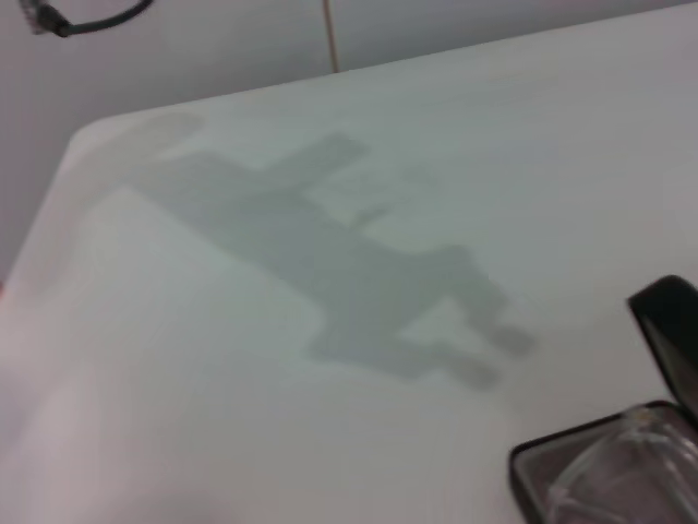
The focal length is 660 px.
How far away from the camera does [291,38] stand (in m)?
0.566

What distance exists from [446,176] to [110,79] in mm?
324

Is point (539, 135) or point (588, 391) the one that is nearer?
point (588, 391)

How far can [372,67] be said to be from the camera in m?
0.570

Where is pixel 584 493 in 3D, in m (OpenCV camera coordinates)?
(0.073, 0.074, 0.214)

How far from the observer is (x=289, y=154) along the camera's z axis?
1.526 ft

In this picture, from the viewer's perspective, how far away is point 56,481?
26.6cm

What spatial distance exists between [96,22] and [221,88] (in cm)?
11.1

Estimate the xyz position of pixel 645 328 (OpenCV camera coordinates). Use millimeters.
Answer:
(86, 19, 198)

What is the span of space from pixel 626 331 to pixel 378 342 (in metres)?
0.106

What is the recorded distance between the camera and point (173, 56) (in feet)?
1.844

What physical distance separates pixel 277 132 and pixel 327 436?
29.0 cm

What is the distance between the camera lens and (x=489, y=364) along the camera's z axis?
11.01 inches

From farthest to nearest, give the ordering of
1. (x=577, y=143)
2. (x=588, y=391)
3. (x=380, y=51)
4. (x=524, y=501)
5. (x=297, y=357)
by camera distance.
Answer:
(x=380, y=51), (x=577, y=143), (x=297, y=357), (x=588, y=391), (x=524, y=501)

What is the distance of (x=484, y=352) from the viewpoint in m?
0.285

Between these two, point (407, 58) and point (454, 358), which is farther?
point (407, 58)

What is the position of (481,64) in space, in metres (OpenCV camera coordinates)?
(0.101, -0.161, 0.537)

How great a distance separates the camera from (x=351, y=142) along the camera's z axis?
0.466 meters

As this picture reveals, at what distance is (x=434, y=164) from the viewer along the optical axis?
0.423 metres

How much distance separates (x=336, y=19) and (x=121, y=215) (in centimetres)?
25.7

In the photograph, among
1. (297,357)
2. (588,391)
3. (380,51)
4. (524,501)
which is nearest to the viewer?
(524,501)

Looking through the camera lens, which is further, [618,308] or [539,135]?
[539,135]
